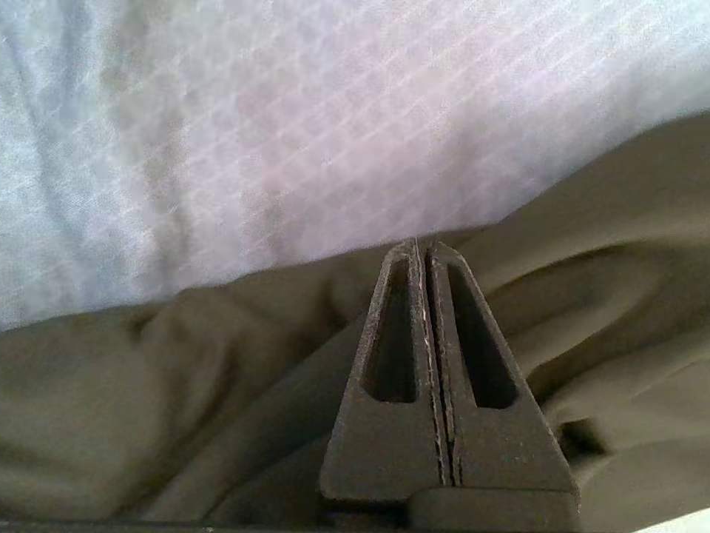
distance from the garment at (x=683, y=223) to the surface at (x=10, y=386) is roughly 21.8 cm
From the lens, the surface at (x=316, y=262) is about 15.8 cm away.
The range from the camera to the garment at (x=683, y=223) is 16.8 cm.
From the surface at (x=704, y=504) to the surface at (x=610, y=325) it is 11.2 cm.
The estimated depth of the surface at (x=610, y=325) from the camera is 17.7 cm.
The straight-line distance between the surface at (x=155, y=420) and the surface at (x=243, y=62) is 10.5 cm.
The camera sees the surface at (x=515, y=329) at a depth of 16.7 cm.
